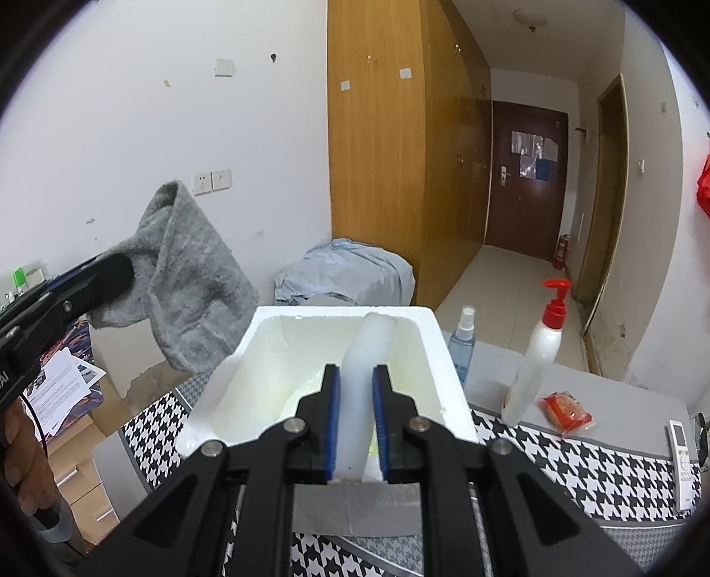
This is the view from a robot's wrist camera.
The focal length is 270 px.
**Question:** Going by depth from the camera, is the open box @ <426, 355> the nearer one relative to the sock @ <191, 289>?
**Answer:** no

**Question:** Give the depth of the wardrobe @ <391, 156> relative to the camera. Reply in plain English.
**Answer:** The camera is 122 cm from the wardrobe @ <391, 156>.

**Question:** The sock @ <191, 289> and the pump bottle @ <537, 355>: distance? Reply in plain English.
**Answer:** Looks like 31 cm.

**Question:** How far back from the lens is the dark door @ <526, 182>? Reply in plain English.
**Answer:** Roughly 273 cm.

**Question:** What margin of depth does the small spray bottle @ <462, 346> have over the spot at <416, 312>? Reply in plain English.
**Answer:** 8 cm farther.

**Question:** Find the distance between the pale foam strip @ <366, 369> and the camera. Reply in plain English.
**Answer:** The depth is 13 cm.

